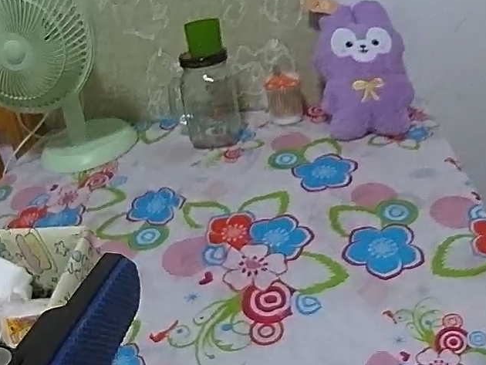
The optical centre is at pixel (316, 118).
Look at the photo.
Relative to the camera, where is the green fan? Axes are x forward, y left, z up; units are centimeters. 53.5, 38.2, 13.0
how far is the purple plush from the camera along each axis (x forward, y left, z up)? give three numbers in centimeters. 69.2, -6.5, 11.5
